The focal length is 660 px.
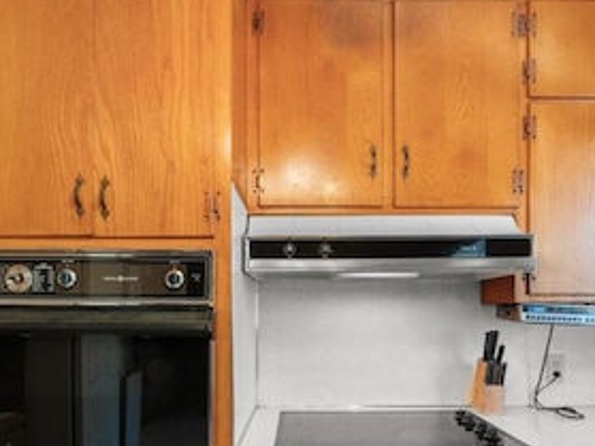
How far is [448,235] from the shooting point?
1966 mm

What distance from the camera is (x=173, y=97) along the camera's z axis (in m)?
1.80

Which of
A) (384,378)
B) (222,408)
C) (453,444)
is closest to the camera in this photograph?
(222,408)

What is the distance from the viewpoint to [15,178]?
5.87ft

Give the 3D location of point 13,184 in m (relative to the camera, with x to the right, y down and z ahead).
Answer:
(-0.75, -0.09, 1.79)

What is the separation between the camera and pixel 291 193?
2.27 m

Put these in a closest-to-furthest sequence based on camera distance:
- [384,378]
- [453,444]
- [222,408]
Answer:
[222,408] → [453,444] → [384,378]

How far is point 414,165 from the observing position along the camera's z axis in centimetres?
228

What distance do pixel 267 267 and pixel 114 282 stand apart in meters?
0.44

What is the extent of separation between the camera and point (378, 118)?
2.30m

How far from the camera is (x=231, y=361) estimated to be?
171cm

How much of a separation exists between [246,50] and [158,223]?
0.80 meters

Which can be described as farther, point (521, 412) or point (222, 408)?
point (521, 412)

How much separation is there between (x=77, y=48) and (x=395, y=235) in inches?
39.5

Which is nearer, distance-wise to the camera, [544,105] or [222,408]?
[222,408]

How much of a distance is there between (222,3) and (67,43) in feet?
1.39

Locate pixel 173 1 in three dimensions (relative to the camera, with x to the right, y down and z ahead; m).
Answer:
(-0.32, -0.57, 1.83)

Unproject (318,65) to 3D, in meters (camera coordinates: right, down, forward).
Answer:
(0.07, -0.52, 2.32)

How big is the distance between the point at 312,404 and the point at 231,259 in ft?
3.04

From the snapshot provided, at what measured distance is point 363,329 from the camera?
8.15ft

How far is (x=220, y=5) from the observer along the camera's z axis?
1.83 meters

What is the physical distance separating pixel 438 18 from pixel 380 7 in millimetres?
197

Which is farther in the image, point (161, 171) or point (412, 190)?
point (412, 190)
